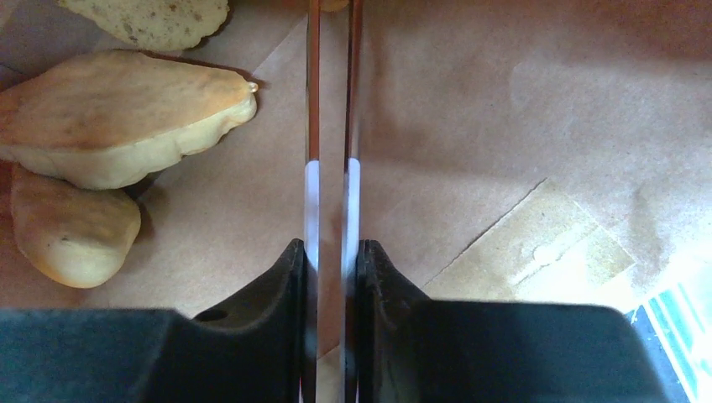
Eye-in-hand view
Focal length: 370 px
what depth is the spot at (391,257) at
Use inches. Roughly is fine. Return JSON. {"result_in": 8}
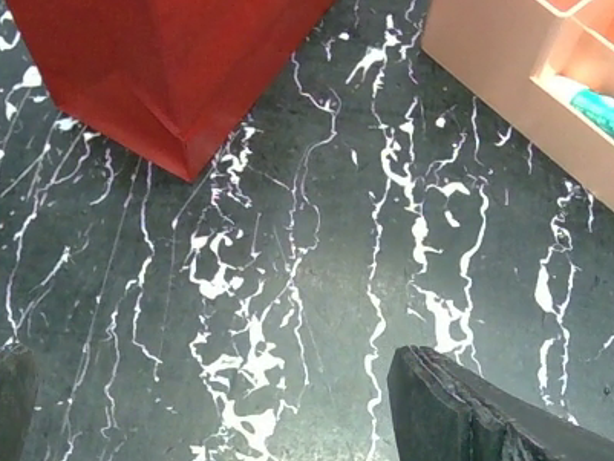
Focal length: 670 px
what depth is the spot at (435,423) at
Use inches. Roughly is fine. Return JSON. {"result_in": 5}
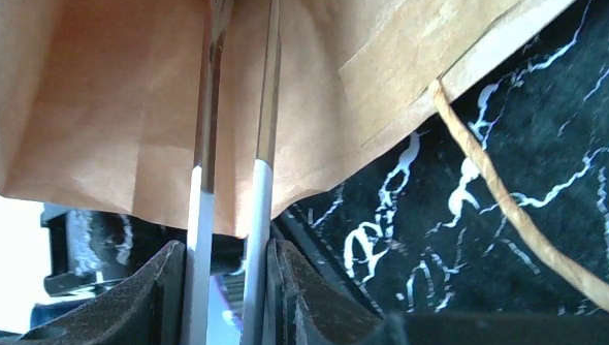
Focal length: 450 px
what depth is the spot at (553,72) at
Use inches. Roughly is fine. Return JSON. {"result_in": 6}
